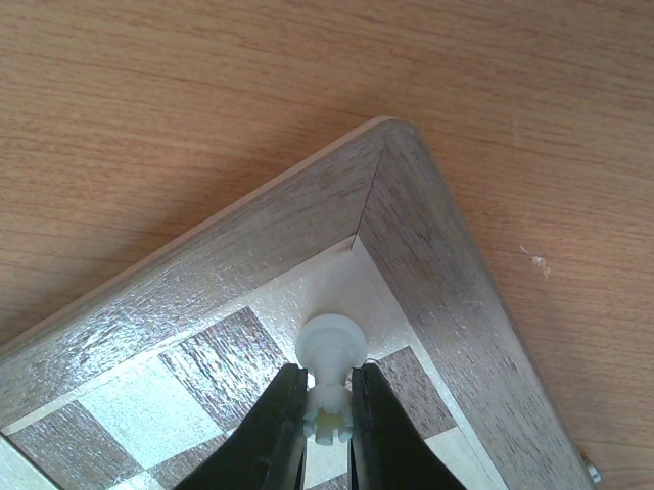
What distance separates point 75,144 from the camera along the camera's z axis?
0.373 feet

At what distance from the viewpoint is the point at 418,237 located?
9.4 centimetres

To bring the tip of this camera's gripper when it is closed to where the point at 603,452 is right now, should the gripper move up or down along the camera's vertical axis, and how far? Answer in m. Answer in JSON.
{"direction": "down", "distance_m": 0.043}

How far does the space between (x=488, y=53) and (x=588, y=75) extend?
0.088 ft

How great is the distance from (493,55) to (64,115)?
117 millimetres

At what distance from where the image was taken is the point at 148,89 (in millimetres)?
108

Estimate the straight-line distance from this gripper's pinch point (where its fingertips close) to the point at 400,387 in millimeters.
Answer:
23

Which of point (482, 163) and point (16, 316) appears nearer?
point (482, 163)

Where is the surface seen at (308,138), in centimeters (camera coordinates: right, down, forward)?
(-0.5, -2.9, 11.1)

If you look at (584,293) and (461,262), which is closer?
(461,262)

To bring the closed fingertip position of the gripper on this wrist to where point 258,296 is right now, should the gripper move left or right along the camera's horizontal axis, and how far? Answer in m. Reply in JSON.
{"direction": "left", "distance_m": 0.018}

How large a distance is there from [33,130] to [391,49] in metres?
0.103

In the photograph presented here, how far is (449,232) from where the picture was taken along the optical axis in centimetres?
9.3

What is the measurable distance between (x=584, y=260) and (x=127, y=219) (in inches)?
5.48

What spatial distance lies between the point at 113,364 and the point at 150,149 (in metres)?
0.061

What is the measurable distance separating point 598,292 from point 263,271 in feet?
0.341

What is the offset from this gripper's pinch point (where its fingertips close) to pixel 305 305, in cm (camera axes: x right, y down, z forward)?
(-0.7, -1.8, 0.5)

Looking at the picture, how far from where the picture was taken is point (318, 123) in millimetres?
110

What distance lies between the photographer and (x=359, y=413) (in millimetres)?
73

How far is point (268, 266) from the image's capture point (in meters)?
0.097

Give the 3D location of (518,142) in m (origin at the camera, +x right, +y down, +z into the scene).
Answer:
(0.053, -0.028, 0.109)

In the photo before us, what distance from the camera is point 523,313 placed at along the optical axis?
127mm

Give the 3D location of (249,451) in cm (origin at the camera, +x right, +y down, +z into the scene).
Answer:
(-1.1, 2.9, 5.5)

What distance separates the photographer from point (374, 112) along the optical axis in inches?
4.26
